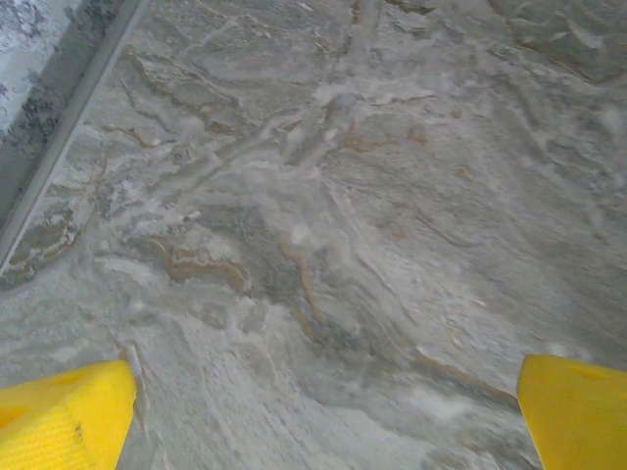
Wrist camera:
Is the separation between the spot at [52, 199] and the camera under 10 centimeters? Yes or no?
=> No.
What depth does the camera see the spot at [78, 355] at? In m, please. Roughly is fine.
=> ~0.24 meters.
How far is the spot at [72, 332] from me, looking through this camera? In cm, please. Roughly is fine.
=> ~24 centimeters.
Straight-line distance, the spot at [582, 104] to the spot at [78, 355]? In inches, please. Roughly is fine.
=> ~15 inches.
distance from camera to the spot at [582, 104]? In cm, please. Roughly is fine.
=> ~28 centimeters.
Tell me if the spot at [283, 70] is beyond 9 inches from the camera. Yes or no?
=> Yes.
